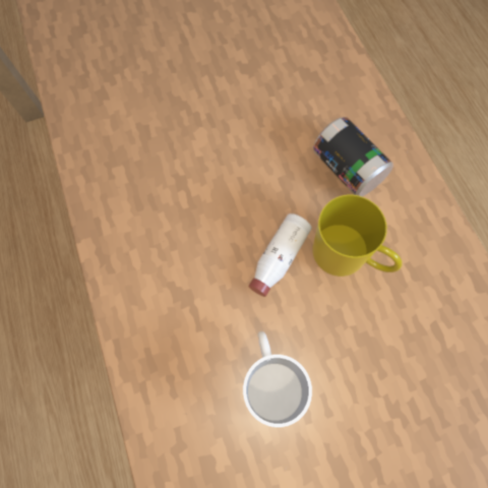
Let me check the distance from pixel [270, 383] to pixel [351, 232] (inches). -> 10.1
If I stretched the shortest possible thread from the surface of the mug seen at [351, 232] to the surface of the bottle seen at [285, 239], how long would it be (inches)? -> 0.4
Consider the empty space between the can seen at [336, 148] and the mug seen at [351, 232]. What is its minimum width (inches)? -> 1.6
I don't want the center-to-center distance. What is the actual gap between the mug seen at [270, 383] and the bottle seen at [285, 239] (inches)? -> 2.3
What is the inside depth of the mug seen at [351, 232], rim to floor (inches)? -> 3.7
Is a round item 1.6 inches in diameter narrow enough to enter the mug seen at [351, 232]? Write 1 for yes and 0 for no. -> 1
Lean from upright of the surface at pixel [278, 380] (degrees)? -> 90
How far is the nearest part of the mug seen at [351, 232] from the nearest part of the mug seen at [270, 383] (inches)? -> 5.3
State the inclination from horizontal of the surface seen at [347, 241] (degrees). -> 0
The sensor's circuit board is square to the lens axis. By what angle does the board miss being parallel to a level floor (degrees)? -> 20
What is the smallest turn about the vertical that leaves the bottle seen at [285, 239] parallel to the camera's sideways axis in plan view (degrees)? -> 59
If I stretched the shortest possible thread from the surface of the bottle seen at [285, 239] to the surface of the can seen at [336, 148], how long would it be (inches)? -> 3.4
